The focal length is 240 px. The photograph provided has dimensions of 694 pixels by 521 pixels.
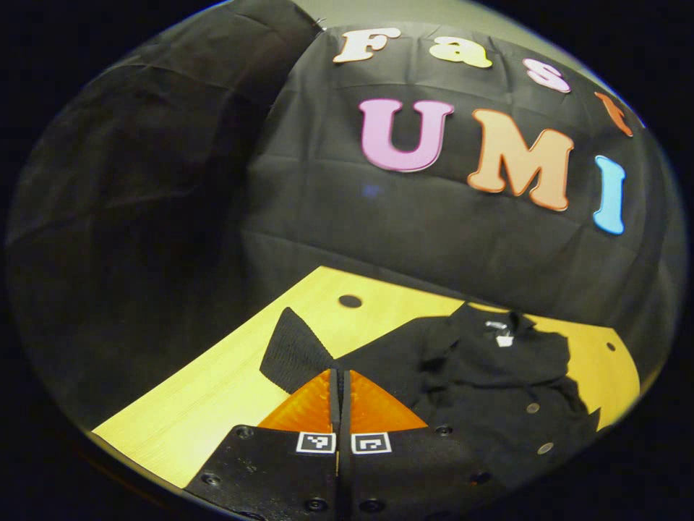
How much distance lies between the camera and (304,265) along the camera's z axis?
2.793 ft

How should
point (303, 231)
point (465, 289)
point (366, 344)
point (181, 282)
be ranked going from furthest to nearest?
point (303, 231) → point (465, 289) → point (181, 282) → point (366, 344)

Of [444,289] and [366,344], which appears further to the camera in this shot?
[444,289]

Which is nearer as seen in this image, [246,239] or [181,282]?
[181,282]

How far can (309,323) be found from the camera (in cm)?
38.0

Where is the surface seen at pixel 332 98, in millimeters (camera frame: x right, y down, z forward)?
(-48, -672, 633)

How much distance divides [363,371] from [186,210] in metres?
0.610

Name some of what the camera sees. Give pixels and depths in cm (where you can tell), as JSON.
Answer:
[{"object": "light wooden table", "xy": [199, 412], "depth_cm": 16.7}, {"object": "black buttoned garment", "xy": [502, 375]}]

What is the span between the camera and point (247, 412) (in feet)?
0.622

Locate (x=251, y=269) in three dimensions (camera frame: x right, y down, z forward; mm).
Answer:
(-404, 43, 915)

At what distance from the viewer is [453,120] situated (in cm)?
52.7

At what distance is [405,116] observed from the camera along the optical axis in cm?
58.5

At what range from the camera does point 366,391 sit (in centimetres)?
10.6

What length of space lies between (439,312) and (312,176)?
0.631 m

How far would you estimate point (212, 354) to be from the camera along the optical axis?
267 mm

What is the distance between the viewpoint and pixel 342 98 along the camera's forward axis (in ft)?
2.046

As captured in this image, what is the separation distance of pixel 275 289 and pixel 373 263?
0.438 meters

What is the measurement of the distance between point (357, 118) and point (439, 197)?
41.1 centimetres
